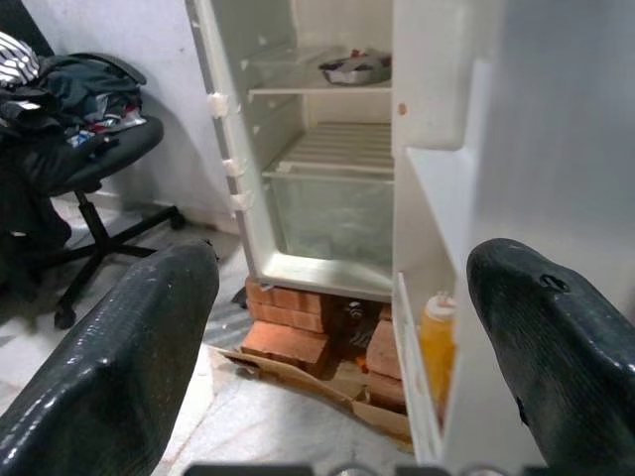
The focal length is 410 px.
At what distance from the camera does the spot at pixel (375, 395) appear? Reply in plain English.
Relative to the camera, the spot at pixel (375, 395) sits at a depth of 34.1 in.
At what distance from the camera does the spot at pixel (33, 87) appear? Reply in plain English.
Relative to the camera, the spot at pixel (33, 87) sits at a depth of 41.3 in.
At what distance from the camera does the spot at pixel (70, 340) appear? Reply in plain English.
Relative to the camera, the spot at pixel (70, 340) sits at a depth of 2.4 in.
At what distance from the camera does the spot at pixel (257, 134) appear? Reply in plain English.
Relative to the camera, the spot at pixel (257, 134) sits at a depth of 33.6 in.
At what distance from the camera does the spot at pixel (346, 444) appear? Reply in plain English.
Relative to the camera, the spot at pixel (346, 444) sits at a depth of 33.6 in.
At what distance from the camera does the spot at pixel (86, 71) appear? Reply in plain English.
Relative to the camera, the spot at pixel (86, 71) sits at a depth of 45.7 in.
